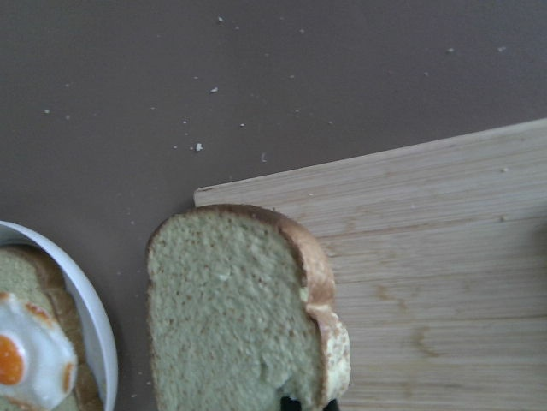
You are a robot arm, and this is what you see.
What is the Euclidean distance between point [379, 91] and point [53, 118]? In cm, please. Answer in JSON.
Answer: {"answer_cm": 23.4}
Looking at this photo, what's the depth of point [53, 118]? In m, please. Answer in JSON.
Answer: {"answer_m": 0.291}
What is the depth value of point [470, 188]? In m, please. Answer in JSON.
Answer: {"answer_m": 0.183}
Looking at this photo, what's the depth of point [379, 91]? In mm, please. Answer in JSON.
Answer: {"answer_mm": 209}
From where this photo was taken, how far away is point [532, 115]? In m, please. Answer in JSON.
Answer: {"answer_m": 0.186}
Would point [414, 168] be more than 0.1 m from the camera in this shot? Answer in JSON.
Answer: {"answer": true}
